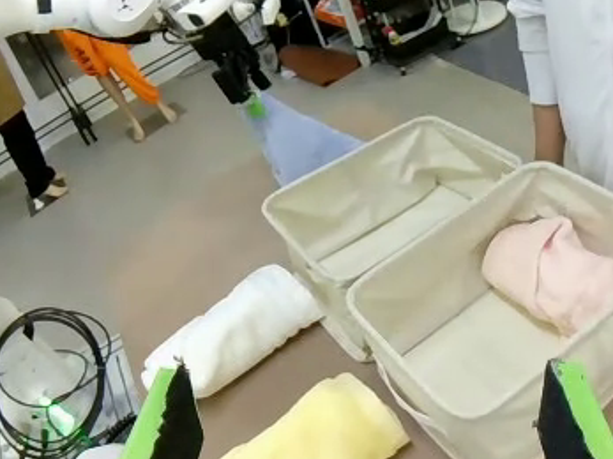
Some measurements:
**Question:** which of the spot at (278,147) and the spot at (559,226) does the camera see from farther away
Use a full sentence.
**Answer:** Of the spot at (278,147) and the spot at (559,226), the one with the larger depth is the spot at (278,147).

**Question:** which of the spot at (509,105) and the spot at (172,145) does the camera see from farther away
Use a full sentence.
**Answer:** Of the spot at (509,105) and the spot at (172,145), the one with the larger depth is the spot at (172,145).

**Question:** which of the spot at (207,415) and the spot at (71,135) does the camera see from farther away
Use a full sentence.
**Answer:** Of the spot at (207,415) and the spot at (71,135), the one with the larger depth is the spot at (71,135).

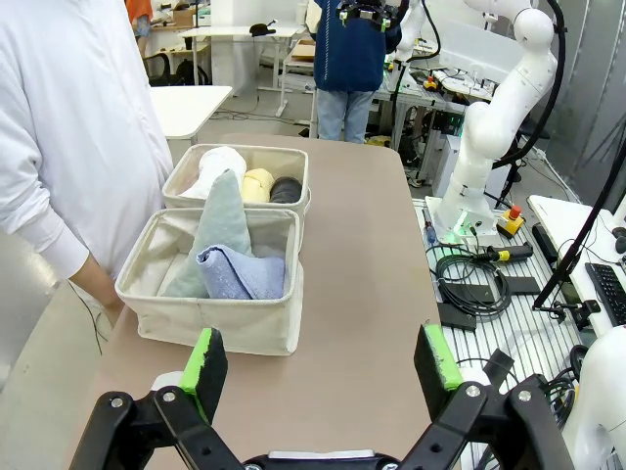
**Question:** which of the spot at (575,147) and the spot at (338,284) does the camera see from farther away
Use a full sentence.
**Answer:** Of the spot at (575,147) and the spot at (338,284), the one with the larger depth is the spot at (575,147).

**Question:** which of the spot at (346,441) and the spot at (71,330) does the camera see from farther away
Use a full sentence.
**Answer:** Of the spot at (346,441) and the spot at (71,330), the one with the larger depth is the spot at (71,330).

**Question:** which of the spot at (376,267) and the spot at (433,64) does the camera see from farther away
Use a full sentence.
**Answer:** Of the spot at (376,267) and the spot at (433,64), the one with the larger depth is the spot at (433,64).

